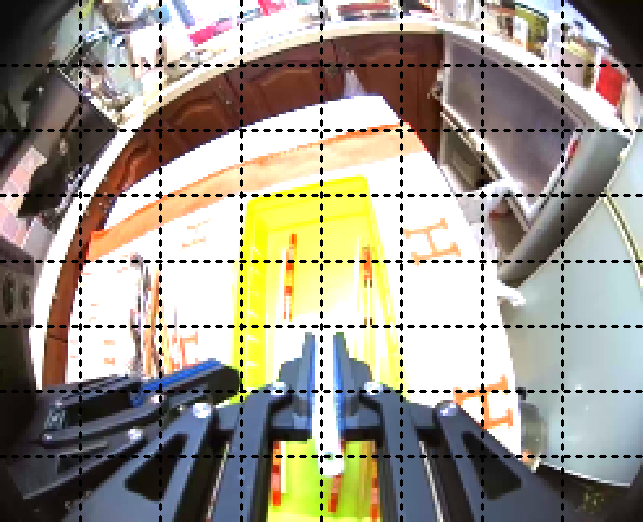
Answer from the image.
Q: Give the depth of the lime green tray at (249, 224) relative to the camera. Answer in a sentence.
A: The camera is 0.214 m from the lime green tray at (249, 224).
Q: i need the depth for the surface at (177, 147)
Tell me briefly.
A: Estimated at 0.760 m.
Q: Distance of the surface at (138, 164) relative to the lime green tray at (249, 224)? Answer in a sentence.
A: It's about 0.758 m.
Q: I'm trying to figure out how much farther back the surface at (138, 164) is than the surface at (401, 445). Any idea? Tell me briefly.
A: Around 0.548 m deeper.
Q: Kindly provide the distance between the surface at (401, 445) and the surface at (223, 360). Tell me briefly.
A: approx 0.190 m
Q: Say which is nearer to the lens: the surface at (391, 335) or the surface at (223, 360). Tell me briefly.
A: Should be the surface at (391, 335).
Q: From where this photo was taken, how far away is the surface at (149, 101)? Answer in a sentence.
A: The depth is 0.631 m.
